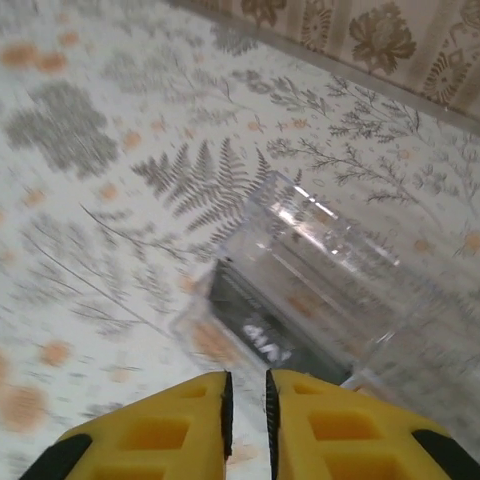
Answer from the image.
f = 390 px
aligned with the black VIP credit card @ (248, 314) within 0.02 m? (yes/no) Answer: No
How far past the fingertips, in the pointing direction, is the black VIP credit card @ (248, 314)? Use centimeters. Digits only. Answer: 11.1
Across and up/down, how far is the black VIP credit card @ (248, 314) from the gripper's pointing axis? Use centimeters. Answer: right by 0.1 / down by 5.9
